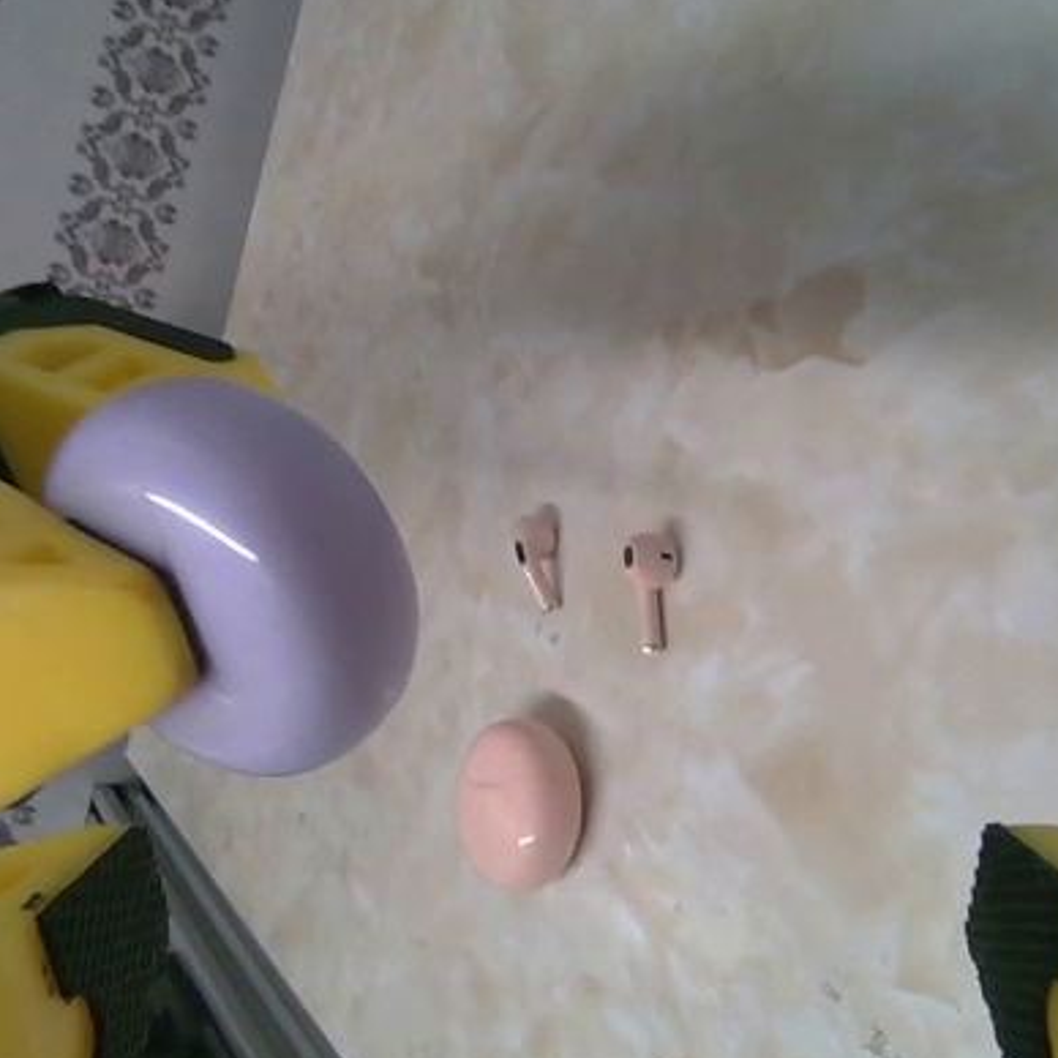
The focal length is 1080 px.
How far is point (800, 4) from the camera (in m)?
0.30
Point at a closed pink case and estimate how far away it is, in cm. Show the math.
Position in the image: (522, 800)
Edges: (514, 719), (528, 890)
Size in pixels = sqrt((528 - 514)**2 + (890 - 719)**2) = 172 px
Actual size ~ 4.8 cm
Distance = focal length * actual size / size in pixels = 1080 * 4.8 / 172 = 30.1 cm
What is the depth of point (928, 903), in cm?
21.6
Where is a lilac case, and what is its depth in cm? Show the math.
Position in the image: (227, 576)
Edges: (158, 382), (336, 756)
Size in pixels = sqrt((336 - 158)**2 + (756 - 382)**2) = 414 px
Actual size ~ 4.5 cm
Distance = focal length * actual size / size in pixels = 1080 * 4.5 / 414 = 11.7 cm
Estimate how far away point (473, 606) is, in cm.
38.2
